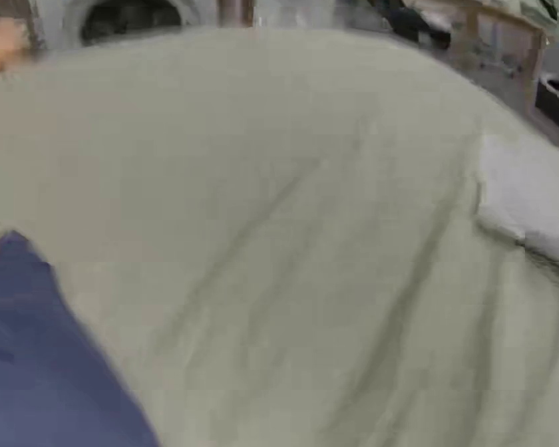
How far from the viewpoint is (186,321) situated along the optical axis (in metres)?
0.210

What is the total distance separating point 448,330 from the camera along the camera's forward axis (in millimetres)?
238

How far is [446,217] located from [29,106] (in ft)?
1.697

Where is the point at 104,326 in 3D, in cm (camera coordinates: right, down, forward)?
(-10.1, 5.9, 19.8)

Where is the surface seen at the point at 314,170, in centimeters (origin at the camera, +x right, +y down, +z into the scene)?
(3.3, -4.8, 35.0)

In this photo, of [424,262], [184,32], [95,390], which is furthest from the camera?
[184,32]

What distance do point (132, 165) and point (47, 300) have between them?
0.169 m

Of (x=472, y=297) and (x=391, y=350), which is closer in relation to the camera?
(x=391, y=350)

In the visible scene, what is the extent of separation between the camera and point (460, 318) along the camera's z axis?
24.7 centimetres

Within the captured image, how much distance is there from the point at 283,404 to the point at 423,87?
1.922 ft

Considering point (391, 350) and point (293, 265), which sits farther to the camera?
point (293, 265)

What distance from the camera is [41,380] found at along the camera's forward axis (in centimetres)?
15.2

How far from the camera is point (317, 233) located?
285 mm

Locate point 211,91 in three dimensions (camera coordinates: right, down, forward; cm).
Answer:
(-7.7, -17.2, 47.5)

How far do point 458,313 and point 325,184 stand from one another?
151 mm

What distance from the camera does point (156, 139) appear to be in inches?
14.45

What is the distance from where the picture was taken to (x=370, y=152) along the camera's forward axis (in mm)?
392

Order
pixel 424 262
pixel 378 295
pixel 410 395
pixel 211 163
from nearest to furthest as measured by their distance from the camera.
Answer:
pixel 410 395, pixel 378 295, pixel 424 262, pixel 211 163

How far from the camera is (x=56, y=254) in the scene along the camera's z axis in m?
0.235

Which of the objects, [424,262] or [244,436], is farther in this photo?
[424,262]

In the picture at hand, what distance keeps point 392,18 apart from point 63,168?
4.202 m

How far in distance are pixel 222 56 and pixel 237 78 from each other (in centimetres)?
11.9

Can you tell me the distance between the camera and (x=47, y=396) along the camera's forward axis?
5.76 inches
